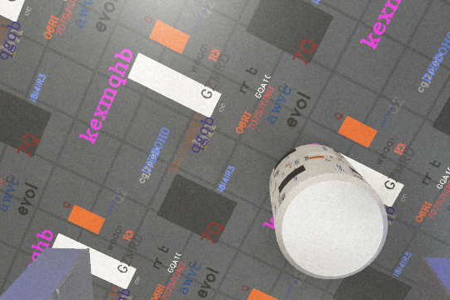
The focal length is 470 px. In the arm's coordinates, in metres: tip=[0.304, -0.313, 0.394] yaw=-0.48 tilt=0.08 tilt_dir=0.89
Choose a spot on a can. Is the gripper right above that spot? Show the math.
Can: pixel (325, 213)
Where the gripper would land: (251, 126)
Gap right in the image ≈ 0.048 m
Gap up in the image ≈ -0.040 m
Image right, in the arm's axes = (cos(yaw), sin(yaw)) = (cos(-0.48), sin(-0.48)) = (0.887, -0.462)
Image up, in the arm's axes = (-sin(yaw), cos(yaw)) = (0.462, 0.887)
Move = gap right × image right + gap up × image up = 0.048 × (0.887, -0.462) + (-0.040) × (0.462, 0.887) = (0.024, -0.058) m
New position = tip + move = (0.304, -0.313) + (0.024, -0.058) = (0.328, -0.371) m
Length of the move = √(0.024² + (-0.058)²) = 0.063 m
Lined up (within 0.02 m)? 0.063 ≥ 0.02, so no
